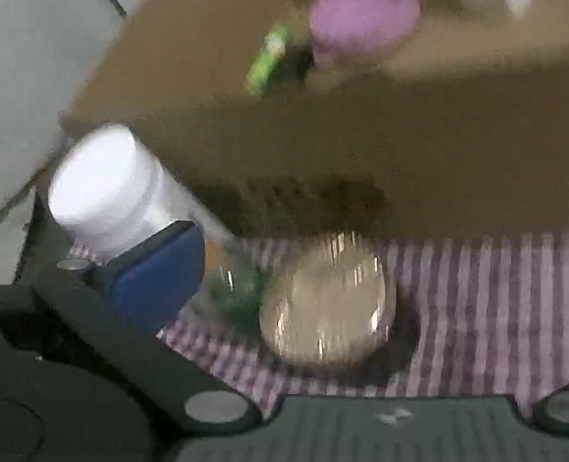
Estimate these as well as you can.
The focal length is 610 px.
Give a pixel on a white-lidded bottle, and its distance along the optical axis in inches. Don't guess: give "not visible" if it isn't shown. (107, 190), 8.6 inches
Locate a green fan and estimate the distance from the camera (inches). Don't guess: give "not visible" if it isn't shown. not visible
